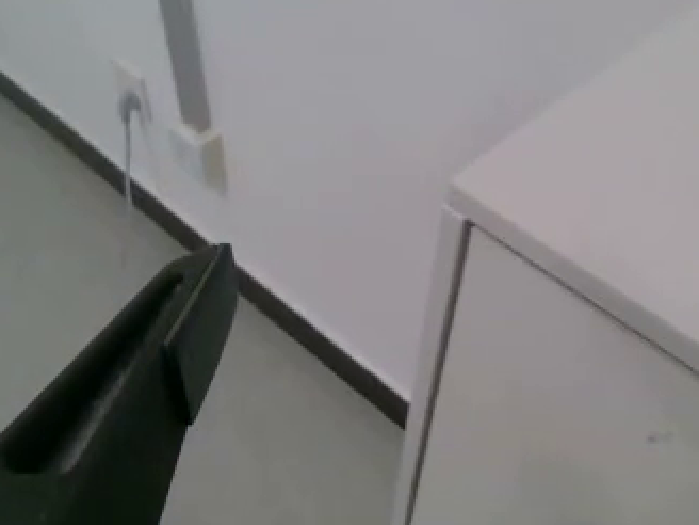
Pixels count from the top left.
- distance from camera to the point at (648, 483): 272 mm
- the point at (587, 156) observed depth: 281 mm
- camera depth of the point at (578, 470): 302 mm
